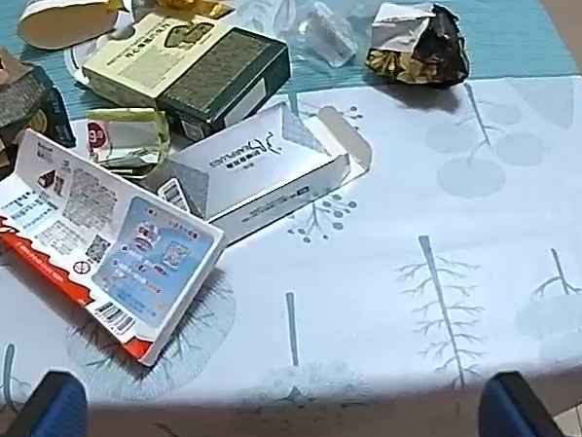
Question: Scanning sideways across the image, starting from which edge, left or right, would the box near (121, 252) turn up later?
Answer: Right

Question: Which side edge, right or left, could the box near (121, 252) reach with the shorter sideways trip?
Answer: Left

